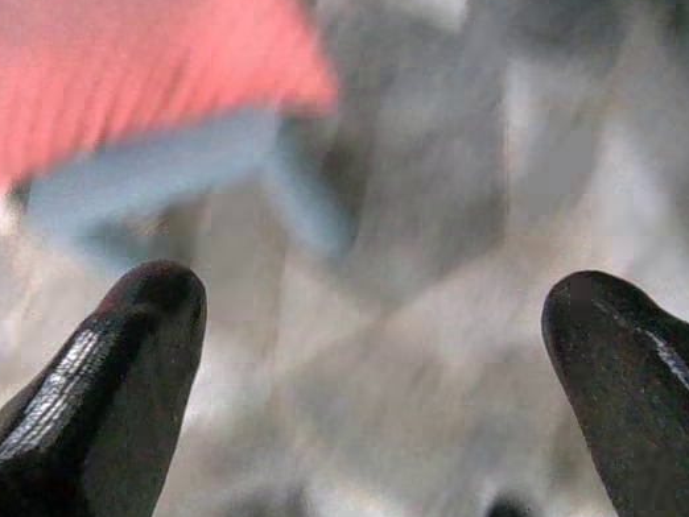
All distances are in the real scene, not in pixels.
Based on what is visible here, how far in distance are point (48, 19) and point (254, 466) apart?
58.0 centimetres

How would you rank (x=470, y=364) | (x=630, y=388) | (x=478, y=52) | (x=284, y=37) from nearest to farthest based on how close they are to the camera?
1. (x=630, y=388)
2. (x=284, y=37)
3. (x=470, y=364)
4. (x=478, y=52)

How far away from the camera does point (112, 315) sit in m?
0.076

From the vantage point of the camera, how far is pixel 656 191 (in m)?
0.793

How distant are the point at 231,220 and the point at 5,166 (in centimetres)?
40.5

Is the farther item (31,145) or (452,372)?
(452,372)

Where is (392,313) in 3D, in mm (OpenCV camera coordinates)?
(70, 79, 774)

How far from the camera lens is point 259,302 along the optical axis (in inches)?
32.35

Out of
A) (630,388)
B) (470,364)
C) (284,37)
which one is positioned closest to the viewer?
(630,388)

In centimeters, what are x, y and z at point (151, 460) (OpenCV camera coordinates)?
(-2.8, 2.9, 7.8)

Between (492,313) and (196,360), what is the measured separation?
0.686 m

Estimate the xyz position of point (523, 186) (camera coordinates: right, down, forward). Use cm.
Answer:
(27.0, -10.8, 81.0)

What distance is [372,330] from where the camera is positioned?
77.0cm

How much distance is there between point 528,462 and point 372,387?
0.707 ft

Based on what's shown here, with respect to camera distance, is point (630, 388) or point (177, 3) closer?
point (630, 388)

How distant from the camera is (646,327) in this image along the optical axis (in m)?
0.076

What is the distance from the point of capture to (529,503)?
65.0 cm

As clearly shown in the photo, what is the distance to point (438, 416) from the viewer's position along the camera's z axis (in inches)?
27.65

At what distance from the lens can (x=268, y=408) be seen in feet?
2.484

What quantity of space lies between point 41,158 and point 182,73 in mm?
157

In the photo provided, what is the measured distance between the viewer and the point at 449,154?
0.842 metres

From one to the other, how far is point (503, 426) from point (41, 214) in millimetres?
593

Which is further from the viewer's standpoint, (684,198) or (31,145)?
(684,198)
